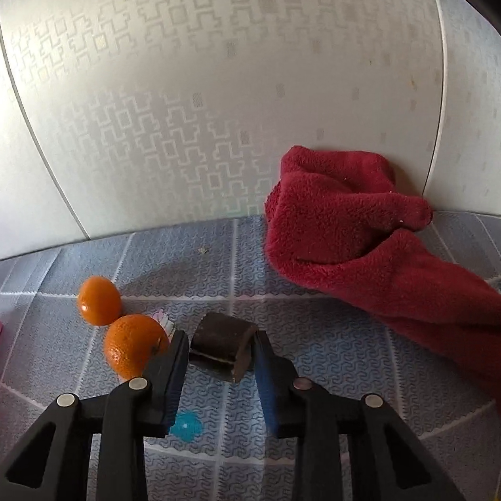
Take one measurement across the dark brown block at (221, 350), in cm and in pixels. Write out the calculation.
Physical size ~ 3.1 cm
Endpoints: (214, 375), (232, 316)
Size in pixels = sqrt((232 - 214)**2 + (375 - 316)**2) = 62 px
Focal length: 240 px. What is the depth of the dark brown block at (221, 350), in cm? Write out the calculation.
Depth = focal length * physical size / size in pixels = 240 * 3.1 / 62 = 12.0 cm
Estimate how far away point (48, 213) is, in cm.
23.4
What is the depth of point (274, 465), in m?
0.094
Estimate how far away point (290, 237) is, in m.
0.122
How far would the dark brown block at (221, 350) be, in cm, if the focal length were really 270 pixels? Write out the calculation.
Depth = focal length * physical size / size in pixels = 270 * 3.1 / 62 = 13.5 cm
